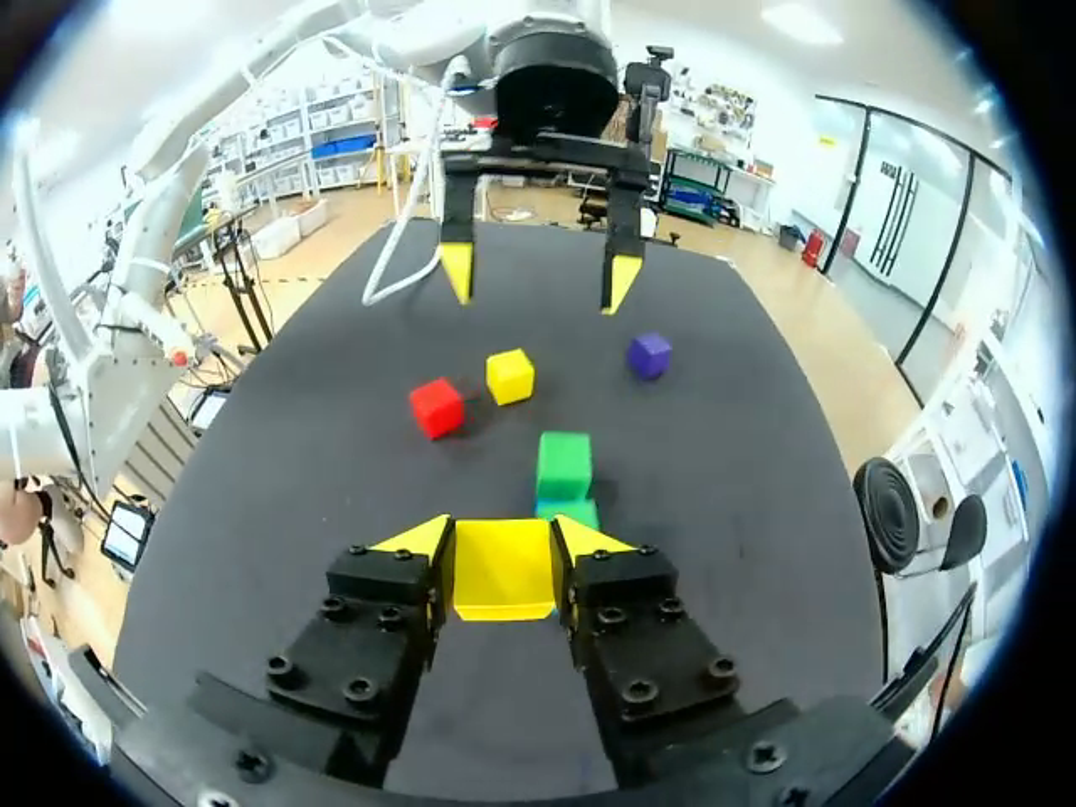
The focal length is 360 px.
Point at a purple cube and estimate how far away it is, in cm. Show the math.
Location: (648, 353)
Opposite edges: (648, 333), (648, 379)
Apparent span = 379 - 333 = 46 px
True span ≈ 4.5 cm
Depth = focal length * true span / apparent span = 360 * 4.5 / 46 = 35.2 cm
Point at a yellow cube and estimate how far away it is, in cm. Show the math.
Location: (510, 370)
Opposite edges: (504, 352), (516, 401)
Apparent span = sqrt((516 - 504)^2 + (401 - 352)^2) = 50 px
True span ≈ 4.3 cm
Depth = focal length * true span / apparent span = 360 * 4.3 / 50 = 31.0 cm
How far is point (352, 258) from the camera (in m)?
0.502
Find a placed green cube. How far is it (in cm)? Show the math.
Location: (565, 471)
Opposite edges: (538, 466), (590, 466)
Apparent span = 590 - 538 = 52 px
True span ≈ 3.0 cm
Depth = focal length * true span / apparent span = 360 * 3.0 / 52 = 20.8 cm
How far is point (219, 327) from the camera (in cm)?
167.2
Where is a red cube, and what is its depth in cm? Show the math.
Location: (434, 402)
Opposite edges: (427, 383), (451, 431)
Apparent span = sqrt((451 - 427)^2 + (431 - 383)^2) = 54 px
True span ≈ 4.2 cm
Depth = focal length * true span / apparent span = 360 * 4.2 / 54 = 28.0 cm
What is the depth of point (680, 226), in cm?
297.7
